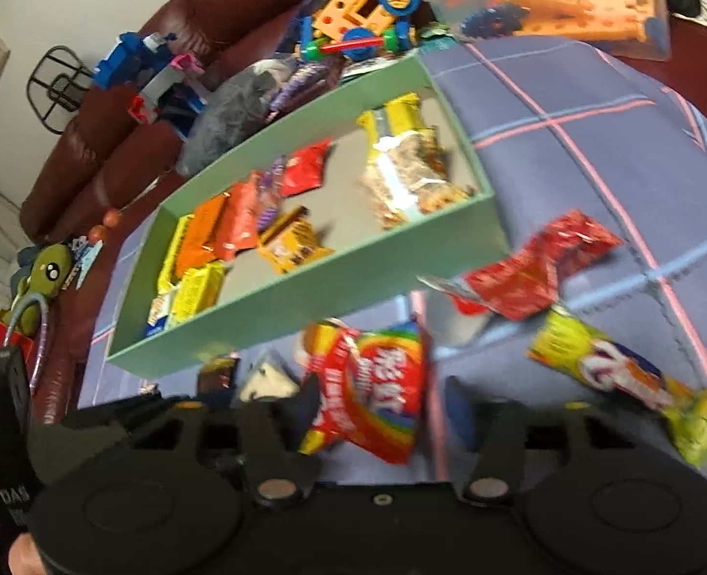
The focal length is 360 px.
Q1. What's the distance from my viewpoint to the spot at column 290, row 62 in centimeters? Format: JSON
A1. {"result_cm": 63.5}

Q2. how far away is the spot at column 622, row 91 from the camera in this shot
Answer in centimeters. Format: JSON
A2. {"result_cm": 24.2}

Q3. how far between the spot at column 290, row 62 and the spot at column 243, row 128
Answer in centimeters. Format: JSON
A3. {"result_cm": 20.0}

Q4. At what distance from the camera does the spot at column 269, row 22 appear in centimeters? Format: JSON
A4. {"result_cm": 75.9}

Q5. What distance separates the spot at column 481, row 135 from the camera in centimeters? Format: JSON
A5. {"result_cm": 28.3}

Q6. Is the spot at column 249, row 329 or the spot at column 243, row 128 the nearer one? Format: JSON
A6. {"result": "spot at column 249, row 329"}

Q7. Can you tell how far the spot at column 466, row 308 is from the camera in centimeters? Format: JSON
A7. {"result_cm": 16.9}

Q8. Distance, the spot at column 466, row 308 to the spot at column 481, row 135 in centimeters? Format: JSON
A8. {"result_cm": 19.2}

